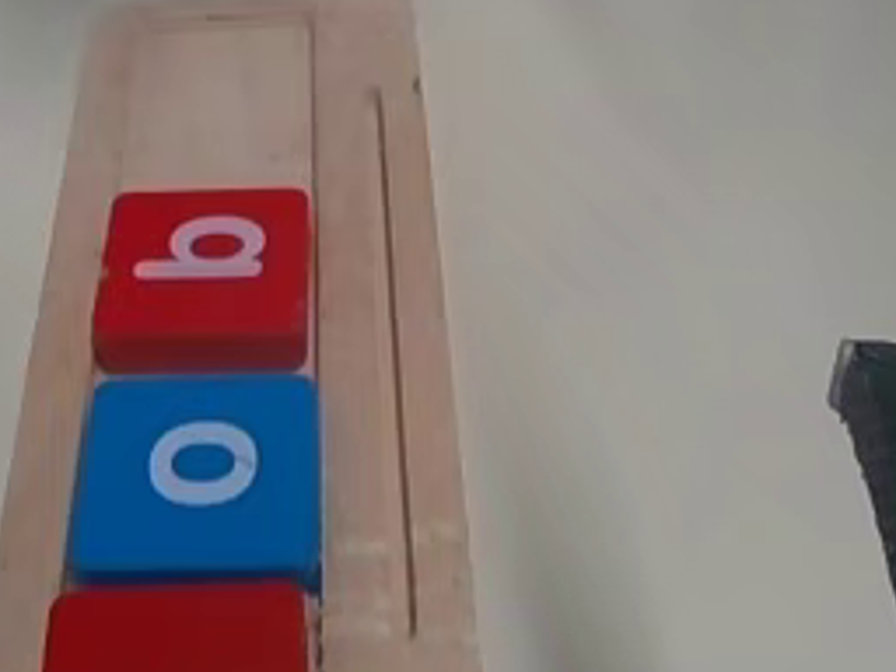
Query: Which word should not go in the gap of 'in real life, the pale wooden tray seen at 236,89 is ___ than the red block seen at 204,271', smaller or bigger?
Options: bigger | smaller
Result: smaller
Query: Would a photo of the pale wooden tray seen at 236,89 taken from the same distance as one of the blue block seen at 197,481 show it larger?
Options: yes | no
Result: yes
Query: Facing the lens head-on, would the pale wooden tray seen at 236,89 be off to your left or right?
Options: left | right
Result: right
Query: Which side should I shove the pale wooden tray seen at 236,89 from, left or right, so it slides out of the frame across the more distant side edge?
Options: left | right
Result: left
